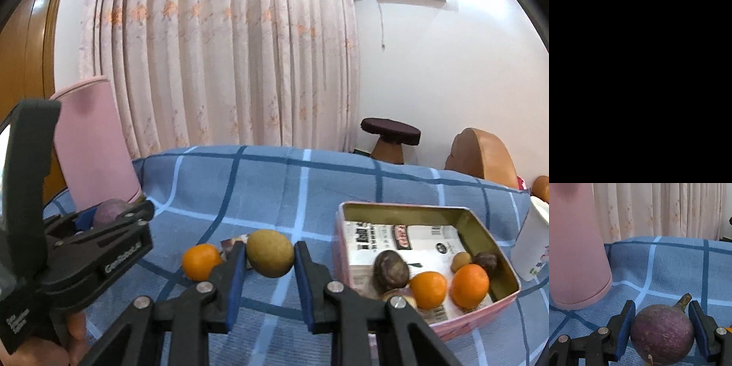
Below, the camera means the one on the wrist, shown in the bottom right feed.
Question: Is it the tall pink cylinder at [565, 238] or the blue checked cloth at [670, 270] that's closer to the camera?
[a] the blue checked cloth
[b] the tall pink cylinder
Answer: b

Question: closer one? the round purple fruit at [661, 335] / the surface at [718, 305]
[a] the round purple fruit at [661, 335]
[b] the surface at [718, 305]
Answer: a

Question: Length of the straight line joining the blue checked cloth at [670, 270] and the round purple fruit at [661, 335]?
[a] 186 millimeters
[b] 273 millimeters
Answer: a

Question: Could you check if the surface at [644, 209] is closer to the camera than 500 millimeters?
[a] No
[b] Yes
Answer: a

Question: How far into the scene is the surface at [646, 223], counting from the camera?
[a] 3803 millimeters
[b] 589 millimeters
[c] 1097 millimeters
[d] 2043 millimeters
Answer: c

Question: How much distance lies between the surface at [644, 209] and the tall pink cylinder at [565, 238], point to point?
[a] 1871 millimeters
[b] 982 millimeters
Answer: b

